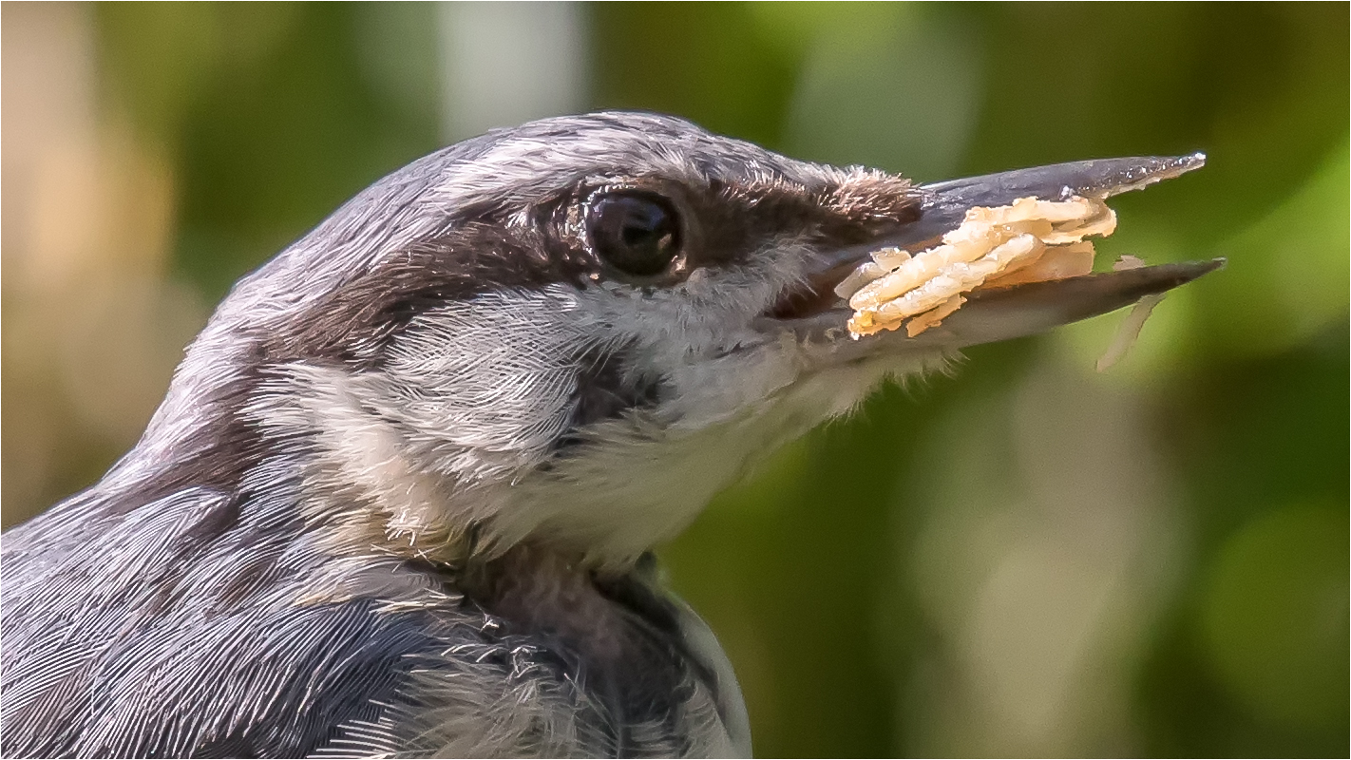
What size is the nut fragment at 976,260 along its longest edge, in cm?

1.4

How far does the nut fragment at 976,260 lie from the point of view of this shot, in cm?

8.0

